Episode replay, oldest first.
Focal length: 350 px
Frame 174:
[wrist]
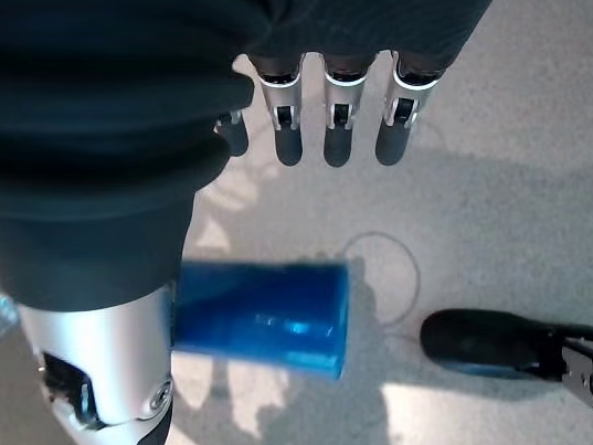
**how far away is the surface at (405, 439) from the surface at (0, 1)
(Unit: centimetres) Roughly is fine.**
47 cm

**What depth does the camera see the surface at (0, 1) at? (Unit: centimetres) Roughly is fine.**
4 cm

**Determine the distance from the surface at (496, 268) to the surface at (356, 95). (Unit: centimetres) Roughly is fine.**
34 cm

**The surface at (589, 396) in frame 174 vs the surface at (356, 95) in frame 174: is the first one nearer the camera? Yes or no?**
no

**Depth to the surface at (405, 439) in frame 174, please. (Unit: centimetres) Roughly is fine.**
39 cm

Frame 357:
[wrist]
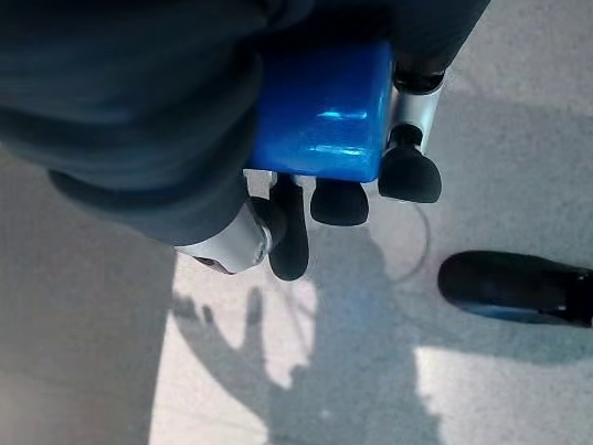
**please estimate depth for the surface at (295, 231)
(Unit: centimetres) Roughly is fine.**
14 cm

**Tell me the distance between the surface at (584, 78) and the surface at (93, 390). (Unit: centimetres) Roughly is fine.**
71 cm

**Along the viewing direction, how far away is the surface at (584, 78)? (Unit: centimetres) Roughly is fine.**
38 cm

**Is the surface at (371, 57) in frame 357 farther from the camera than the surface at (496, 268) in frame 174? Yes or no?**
no

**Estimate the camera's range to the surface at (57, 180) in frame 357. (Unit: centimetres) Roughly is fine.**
7 cm

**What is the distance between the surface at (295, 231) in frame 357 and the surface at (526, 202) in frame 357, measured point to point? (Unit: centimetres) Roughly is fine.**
35 cm

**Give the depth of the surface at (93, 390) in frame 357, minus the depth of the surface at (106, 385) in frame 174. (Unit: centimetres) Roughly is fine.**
35 cm

